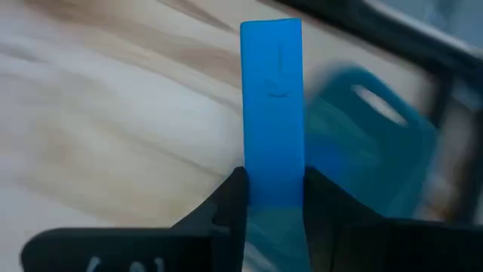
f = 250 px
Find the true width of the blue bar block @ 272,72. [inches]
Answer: 0.9
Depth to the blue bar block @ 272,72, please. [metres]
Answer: 0.094
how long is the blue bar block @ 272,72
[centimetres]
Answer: 7.1
